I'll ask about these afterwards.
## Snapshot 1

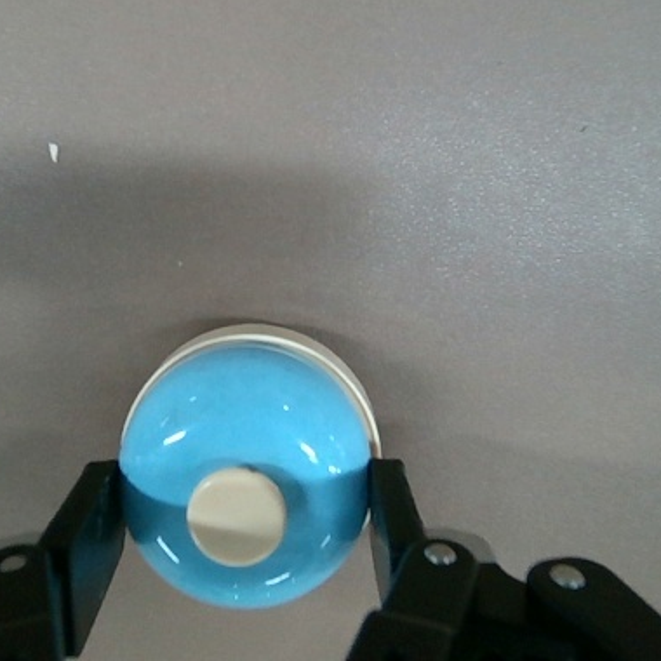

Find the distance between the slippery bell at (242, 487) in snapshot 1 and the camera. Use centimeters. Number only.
13.2
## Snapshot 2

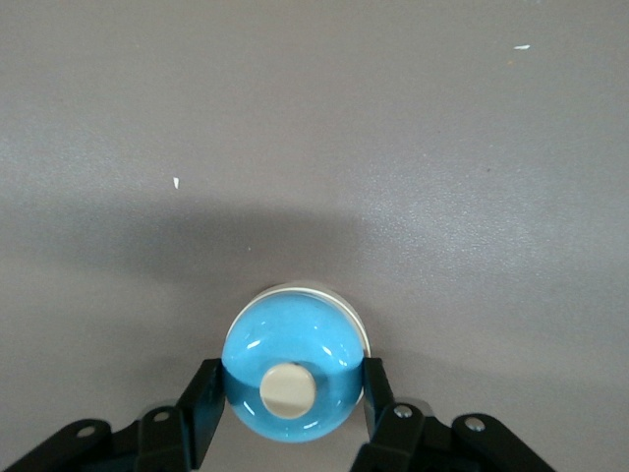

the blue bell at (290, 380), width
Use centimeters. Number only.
5.2
